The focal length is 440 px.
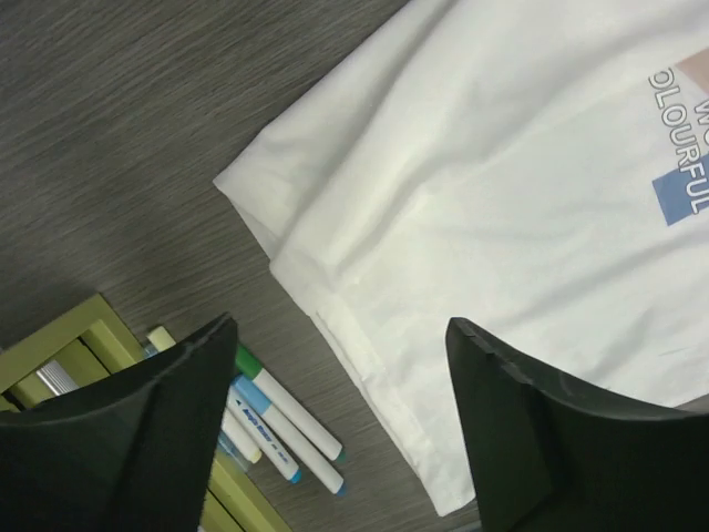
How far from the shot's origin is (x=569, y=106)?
0.250 metres

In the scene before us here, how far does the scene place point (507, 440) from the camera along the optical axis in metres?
0.095

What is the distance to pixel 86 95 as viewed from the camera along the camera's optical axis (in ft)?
0.832

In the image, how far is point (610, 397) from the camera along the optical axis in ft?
0.260

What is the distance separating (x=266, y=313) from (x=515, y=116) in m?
0.198

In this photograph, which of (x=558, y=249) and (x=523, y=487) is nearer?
(x=523, y=487)

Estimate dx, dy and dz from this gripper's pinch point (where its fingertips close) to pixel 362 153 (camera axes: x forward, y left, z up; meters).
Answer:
(0.111, -0.008, 0.087)

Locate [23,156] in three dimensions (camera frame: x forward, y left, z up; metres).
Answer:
(0.265, 0.204, 0.069)

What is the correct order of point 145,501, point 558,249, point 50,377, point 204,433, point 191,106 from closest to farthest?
point 145,501, point 204,433, point 50,377, point 191,106, point 558,249

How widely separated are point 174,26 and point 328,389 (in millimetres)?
247

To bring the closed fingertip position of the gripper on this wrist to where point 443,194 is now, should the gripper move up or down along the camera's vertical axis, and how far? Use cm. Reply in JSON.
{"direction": "up", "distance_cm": 6.4}

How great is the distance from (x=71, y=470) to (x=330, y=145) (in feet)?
0.741

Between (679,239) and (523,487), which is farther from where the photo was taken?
(679,239)

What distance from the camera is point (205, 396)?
4.49 inches

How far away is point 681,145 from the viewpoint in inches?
10.02

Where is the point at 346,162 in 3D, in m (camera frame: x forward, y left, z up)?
(0.263, 0.006, 0.064)

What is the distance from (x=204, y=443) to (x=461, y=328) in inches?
3.13

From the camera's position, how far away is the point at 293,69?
24.8 centimetres

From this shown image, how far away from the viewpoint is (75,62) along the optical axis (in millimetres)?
248

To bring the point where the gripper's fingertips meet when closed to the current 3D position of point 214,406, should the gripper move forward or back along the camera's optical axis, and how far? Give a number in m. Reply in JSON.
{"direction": "back", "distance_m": 0.027}

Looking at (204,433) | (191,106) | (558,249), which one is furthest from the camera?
(558,249)

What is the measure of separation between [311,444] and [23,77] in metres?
0.298

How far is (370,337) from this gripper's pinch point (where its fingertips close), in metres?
0.151

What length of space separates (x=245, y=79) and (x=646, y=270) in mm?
277

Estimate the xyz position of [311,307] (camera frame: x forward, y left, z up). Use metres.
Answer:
(0.291, 0.029, -0.026)

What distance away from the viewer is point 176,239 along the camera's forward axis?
280 millimetres

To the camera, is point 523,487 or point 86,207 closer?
point 523,487
